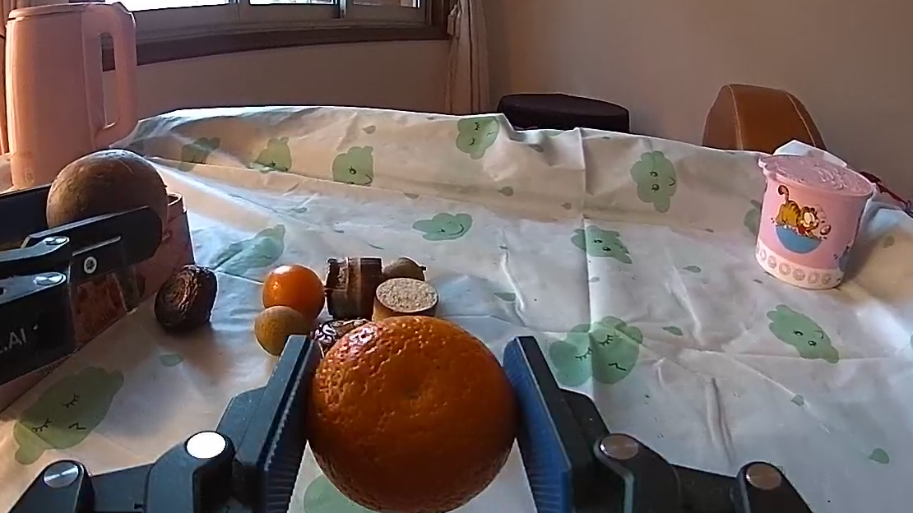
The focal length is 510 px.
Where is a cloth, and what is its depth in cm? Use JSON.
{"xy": [674, 302], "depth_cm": 28.6}
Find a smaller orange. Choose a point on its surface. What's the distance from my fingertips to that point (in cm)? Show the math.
Where the fingertips would meet: pixel (411, 356), depth ≈ 12.9 cm
Smaller orange: pixel (294, 287), depth ≈ 26.1 cm
Forward = object depth - fingertip depth = 26.1 - 12.9 = 13.2 cm
Right of the fingertips ≈ -6.1 cm
Down from the fingertips ≈ 0.1 cm
Distance = √(forward² + right² + down²) = √(13.2² + (-6.1)² + 0.1²) = 14.5 cm
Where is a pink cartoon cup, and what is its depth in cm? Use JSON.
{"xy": [815, 201], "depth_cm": 27.7}
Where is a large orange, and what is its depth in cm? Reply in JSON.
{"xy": [413, 409], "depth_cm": 9.1}
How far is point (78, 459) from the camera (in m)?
0.16
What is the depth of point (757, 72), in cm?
188.9
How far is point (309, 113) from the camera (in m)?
0.54
